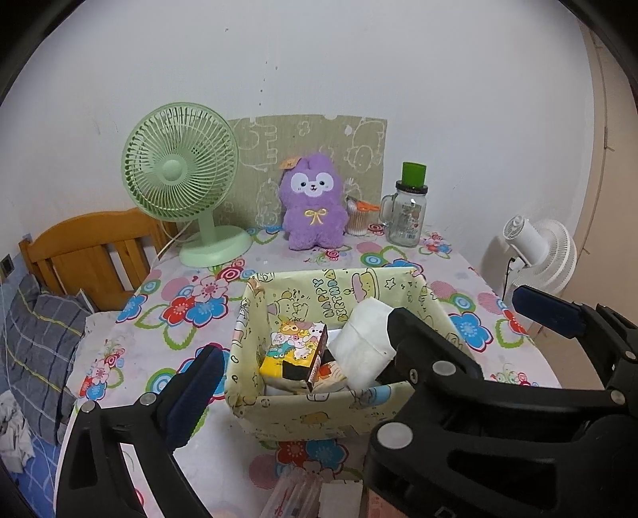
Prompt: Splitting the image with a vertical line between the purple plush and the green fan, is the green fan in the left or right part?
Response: left

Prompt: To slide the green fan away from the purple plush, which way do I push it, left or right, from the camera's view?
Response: left

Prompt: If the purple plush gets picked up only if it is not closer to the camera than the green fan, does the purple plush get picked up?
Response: yes

